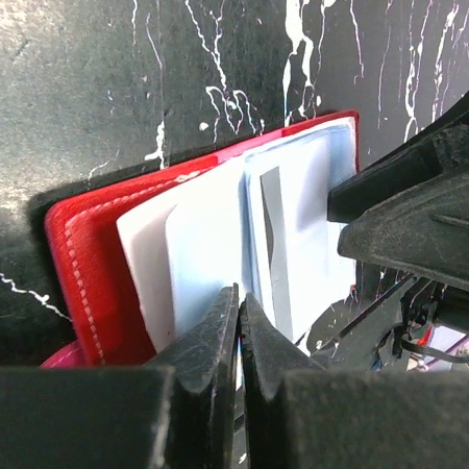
Q: Does the dark-red card holder at 90,272 sit on the left-hand side of the gripper in this picture?
A: Yes
